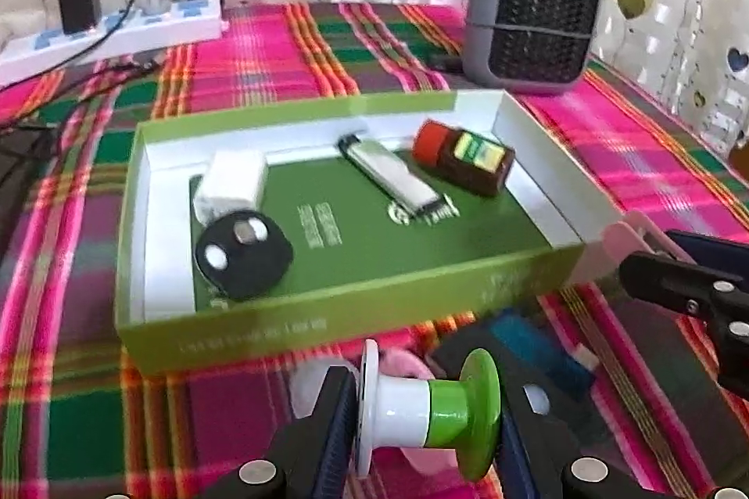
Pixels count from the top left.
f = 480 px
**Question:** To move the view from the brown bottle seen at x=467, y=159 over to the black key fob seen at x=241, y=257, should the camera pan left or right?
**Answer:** left

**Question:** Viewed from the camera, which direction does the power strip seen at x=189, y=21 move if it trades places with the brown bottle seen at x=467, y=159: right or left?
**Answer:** right

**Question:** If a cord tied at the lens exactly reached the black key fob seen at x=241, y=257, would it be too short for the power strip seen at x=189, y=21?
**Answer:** yes

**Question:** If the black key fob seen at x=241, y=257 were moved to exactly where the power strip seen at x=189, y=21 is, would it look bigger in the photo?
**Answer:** no

